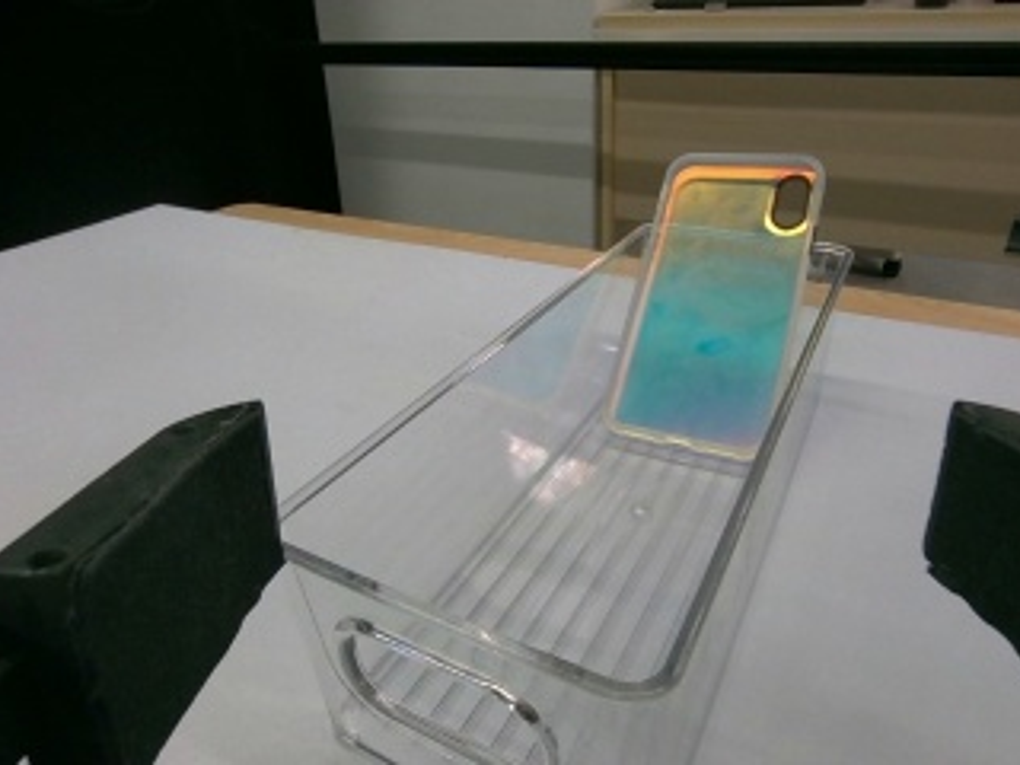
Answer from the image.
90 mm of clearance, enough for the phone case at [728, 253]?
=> Yes
